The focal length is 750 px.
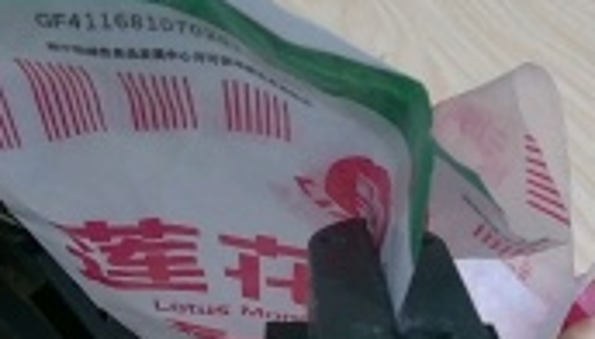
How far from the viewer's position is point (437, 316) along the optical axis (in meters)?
0.085

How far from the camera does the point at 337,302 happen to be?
0.088 m

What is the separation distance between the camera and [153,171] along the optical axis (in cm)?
12.6

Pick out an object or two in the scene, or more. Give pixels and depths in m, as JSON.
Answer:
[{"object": "bag", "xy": [143, 133], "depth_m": 0.114}]

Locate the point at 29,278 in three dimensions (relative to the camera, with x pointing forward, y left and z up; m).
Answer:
(0.176, 0.064, -0.026)

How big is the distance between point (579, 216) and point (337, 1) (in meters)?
0.152

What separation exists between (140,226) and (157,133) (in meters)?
0.025

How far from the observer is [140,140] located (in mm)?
117

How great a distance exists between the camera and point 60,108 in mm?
103

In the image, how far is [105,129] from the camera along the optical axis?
116 mm

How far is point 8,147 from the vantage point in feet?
0.337

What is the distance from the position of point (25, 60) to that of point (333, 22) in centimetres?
24.5

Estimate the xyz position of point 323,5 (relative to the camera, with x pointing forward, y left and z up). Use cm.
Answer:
(35.1, -1.2, 7.4)

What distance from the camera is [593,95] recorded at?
30.3cm

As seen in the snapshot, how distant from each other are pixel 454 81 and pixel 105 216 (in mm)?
211
